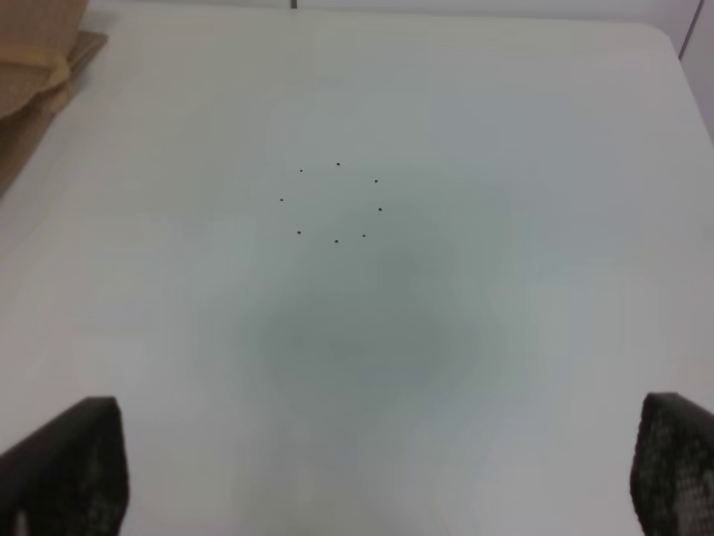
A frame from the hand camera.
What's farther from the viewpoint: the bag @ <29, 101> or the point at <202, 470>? bag @ <29, 101>
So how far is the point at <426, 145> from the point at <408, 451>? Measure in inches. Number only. 10.8
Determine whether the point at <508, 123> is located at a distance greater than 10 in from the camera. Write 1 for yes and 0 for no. 1
